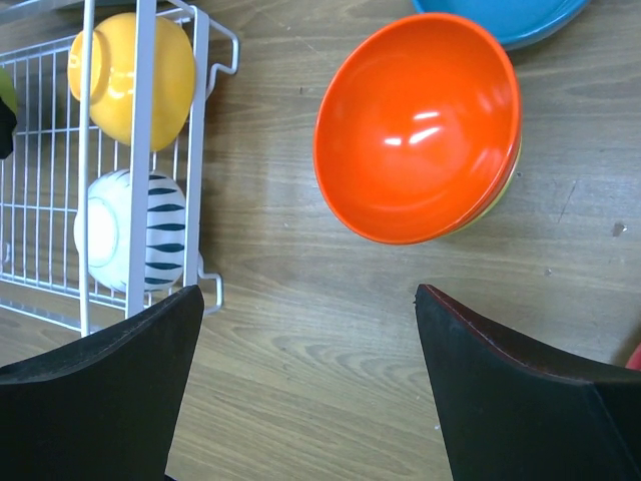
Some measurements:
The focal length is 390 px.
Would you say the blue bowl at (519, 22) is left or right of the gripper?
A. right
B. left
A
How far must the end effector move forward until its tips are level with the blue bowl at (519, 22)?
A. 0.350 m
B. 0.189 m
B
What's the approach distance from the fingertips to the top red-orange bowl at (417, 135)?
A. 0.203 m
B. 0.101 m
B
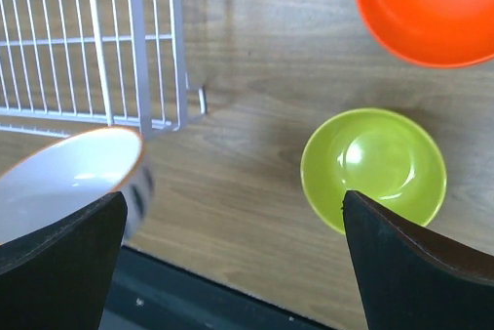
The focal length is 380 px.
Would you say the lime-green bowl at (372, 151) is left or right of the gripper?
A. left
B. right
B
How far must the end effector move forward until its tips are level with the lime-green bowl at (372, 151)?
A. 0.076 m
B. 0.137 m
B
